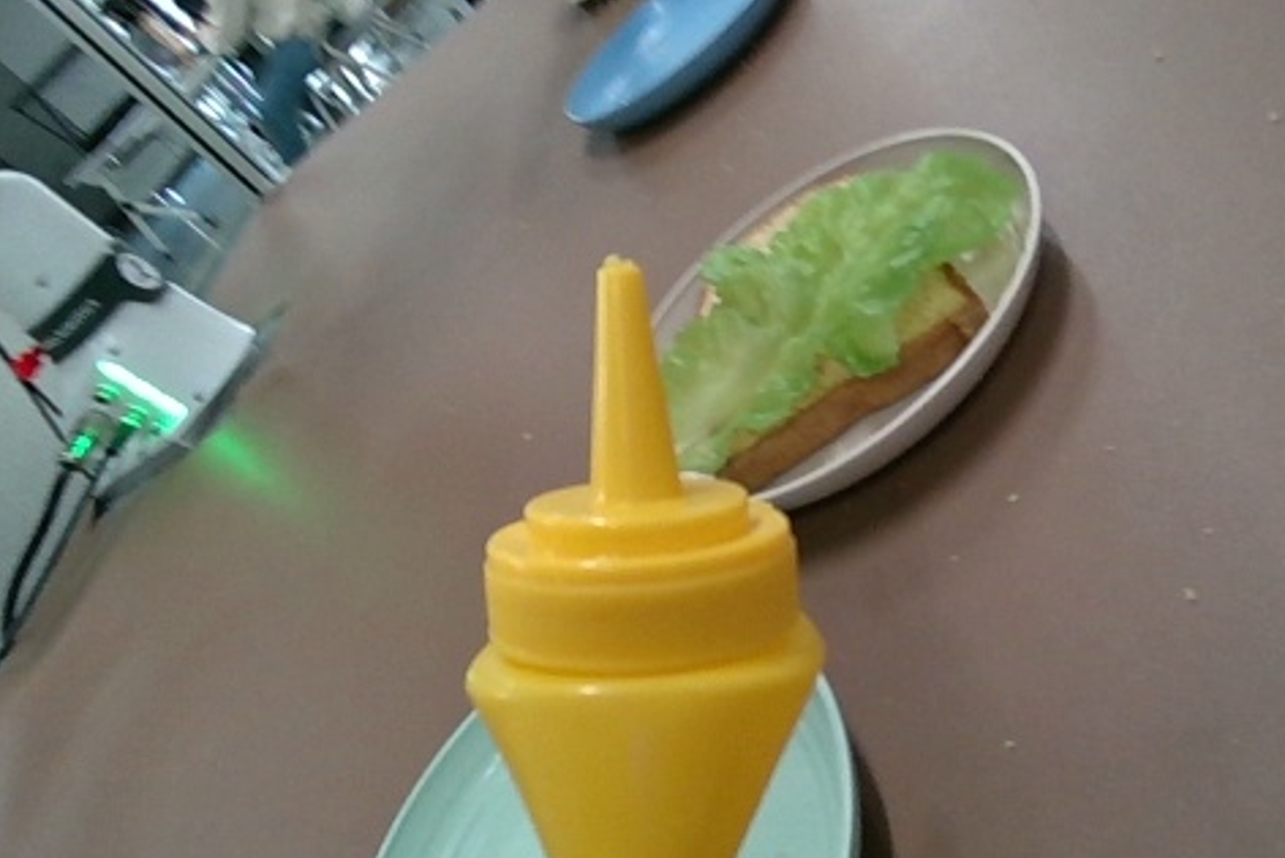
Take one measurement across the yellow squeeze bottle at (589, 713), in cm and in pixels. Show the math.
True size ≈ 3.7 cm
Endpoints: (470, 680), (773, 766)
Size in the image = sqrt((773 - 470)^2 + (766 - 680)^2) = 315 px
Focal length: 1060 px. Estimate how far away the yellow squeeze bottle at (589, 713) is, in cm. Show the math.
Distance from the camera = focal length * true size / size in the image = 1060 * 3.7 / 315 = 12.5 cm
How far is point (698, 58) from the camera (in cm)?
68.4
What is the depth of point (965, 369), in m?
0.337
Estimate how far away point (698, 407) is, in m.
0.402
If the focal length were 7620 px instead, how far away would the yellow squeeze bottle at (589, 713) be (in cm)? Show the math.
Distance from the camera = focal length * true size / size in the image = 7620 * 3.7 / 315 = 89.5 cm
